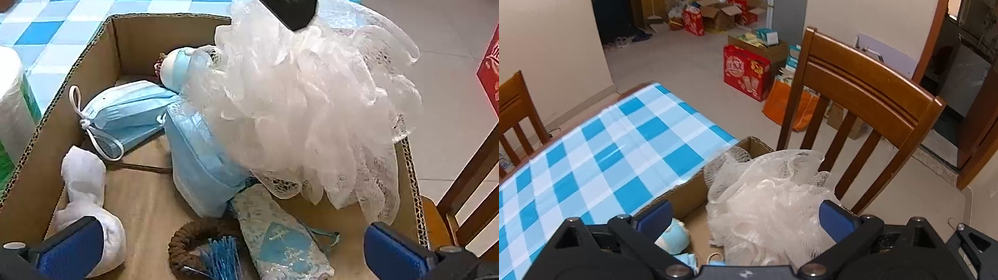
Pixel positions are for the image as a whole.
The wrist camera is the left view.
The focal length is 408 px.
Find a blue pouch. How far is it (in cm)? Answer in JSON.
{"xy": [282, 246], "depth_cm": 24.2}
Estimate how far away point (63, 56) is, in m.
0.438
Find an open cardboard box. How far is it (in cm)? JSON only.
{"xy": [135, 34], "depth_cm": 36.0}
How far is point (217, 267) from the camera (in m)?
0.240
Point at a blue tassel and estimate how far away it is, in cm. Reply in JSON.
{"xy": [228, 275], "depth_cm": 23.9}
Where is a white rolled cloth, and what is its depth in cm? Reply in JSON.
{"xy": [86, 192], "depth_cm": 26.9}
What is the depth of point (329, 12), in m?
0.237
